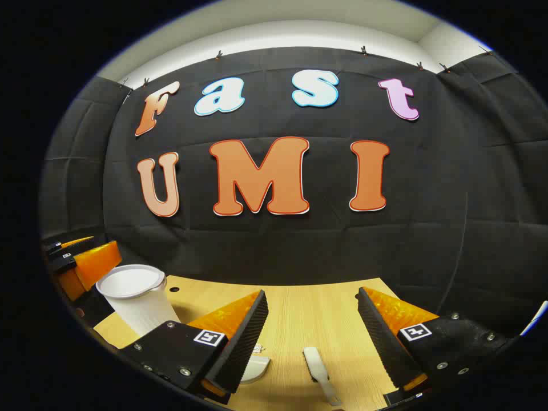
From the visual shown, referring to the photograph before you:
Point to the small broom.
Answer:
[320,374]

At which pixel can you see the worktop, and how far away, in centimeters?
[304, 319], 47.2 centimeters

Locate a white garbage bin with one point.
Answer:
(136,297)

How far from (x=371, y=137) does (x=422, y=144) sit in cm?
28.5

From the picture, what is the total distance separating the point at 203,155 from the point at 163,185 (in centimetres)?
22.2

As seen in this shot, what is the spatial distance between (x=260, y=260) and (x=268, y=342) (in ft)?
1.192

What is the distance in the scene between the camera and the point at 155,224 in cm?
69.0

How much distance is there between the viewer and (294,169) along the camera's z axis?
60.3 centimetres

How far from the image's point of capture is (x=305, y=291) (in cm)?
65.3

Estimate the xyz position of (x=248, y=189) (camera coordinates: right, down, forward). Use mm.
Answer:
(-89, -60, 617)

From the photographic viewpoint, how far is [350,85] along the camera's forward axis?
56.3cm

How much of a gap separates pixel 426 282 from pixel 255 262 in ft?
2.835

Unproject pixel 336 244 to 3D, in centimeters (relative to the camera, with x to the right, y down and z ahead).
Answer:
(23.5, 17.0, 65.2)

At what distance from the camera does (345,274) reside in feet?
2.214

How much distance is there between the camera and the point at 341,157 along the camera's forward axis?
59.9cm

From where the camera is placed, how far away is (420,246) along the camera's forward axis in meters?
0.599

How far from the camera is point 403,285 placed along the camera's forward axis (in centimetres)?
64.5
